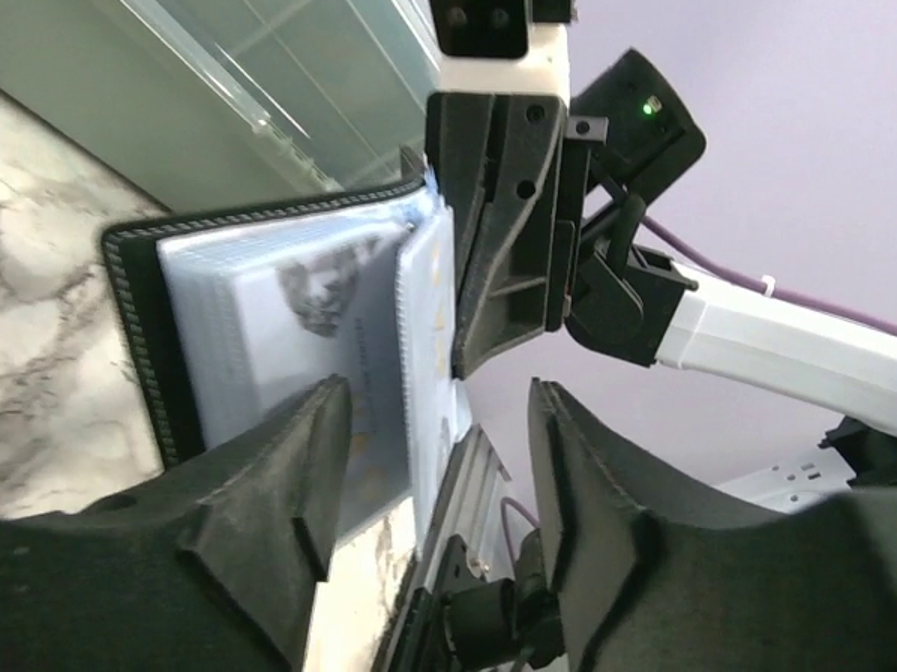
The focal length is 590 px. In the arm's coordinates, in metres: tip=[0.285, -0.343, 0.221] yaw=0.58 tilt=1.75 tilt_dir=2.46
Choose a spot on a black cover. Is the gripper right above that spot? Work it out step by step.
Black cover: pixel (128, 245)
Where the gripper would land: (418, 403)
Offset right in the picture ≈ -0.070 m
Offset up in the picture ≈ 0.005 m
Picture right, in the arm's axes = (cos(yaw), sin(yaw)) = (cos(0.58), sin(0.58)) = (0.836, 0.548)
Picture up, in the arm's axes = (-sin(yaw), cos(yaw)) = (-0.548, 0.836)
Move = offset right × picture right + offset up × picture up = -0.070 × (0.836, 0.548) + 0.005 × (-0.548, 0.836) = (-0.061, -0.034) m
New position = tip + move = (0.285, -0.343) + (-0.061, -0.034) = (0.224, -0.377) m
Distance to move = √((-0.061)² + (-0.034)²) = 0.070 m
Lined up (within 0.02 m)? 0.070 ≥ 0.02, so no
